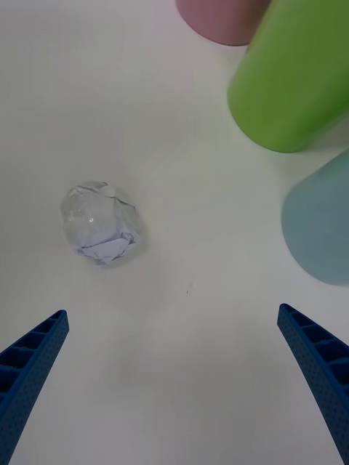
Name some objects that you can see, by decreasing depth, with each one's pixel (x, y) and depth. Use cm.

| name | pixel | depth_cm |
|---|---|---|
| pink cup | [222, 22] | 38.9 |
| light blue cup | [315, 216] | 30.8 |
| green cup | [291, 84] | 29.7 |
| crumpled paper ball | [99, 226] | 24.8 |

